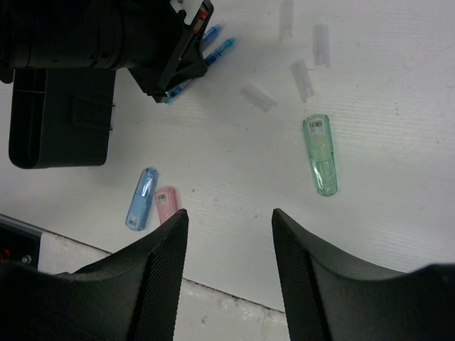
How far left or right should I steer the arm to line up with the blue pen located at <228, 42>? Reply in plain English. Roughly 4 mm to the left for the blue pen located at <228, 42>.
Would the gripper still be short of the blue pen located at <228, 42> after advancing 120 mm in the direction it points? Yes.
